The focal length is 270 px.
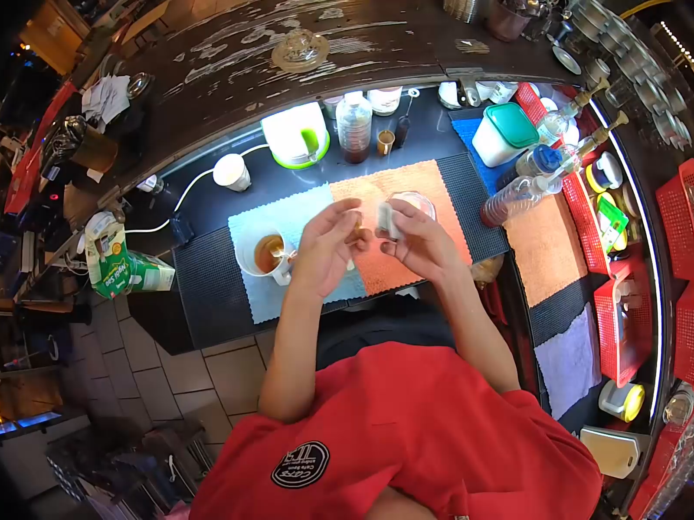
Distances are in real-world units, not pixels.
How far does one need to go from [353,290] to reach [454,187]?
378 mm

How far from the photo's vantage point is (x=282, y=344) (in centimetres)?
34.4

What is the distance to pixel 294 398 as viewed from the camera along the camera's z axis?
0.339 meters

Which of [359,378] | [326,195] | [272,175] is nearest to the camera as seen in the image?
[359,378]

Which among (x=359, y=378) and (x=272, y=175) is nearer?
(x=359, y=378)

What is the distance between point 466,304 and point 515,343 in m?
0.712

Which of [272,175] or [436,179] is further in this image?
[272,175]

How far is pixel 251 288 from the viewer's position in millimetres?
638

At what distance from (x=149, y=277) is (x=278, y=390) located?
1.557ft

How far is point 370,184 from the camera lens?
2.143 feet

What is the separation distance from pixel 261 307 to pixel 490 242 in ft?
2.011

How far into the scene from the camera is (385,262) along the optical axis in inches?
24.51

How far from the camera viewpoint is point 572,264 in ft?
1.995

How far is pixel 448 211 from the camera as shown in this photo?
63.6 centimetres

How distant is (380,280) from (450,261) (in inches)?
10.89

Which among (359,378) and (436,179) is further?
(436,179)

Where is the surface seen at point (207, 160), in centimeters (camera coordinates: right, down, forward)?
(-48.0, -34.0, 78.0)

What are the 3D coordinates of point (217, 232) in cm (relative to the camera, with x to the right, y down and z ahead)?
(-35.2, -7.4, 66.1)

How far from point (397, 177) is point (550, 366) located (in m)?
0.716

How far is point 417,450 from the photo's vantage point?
0.194 m

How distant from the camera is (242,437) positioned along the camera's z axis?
11.01 inches

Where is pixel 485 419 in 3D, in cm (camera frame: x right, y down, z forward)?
(15.5, 18.1, 23.1)

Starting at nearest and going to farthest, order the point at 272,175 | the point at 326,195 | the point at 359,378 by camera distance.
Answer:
the point at 359,378, the point at 326,195, the point at 272,175
